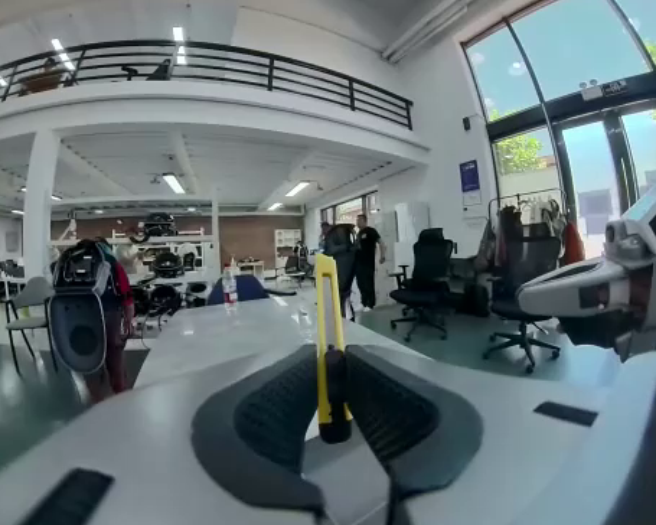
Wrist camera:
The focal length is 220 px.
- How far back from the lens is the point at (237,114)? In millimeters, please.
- 1963 millimeters.
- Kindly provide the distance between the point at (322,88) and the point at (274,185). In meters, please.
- 2.624 meters.
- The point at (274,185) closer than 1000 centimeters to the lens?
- Yes.
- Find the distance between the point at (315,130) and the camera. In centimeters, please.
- 239.0 centimeters.
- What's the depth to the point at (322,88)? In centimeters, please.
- 257.7 centimeters.
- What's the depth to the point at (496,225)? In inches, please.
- 97.6 inches.
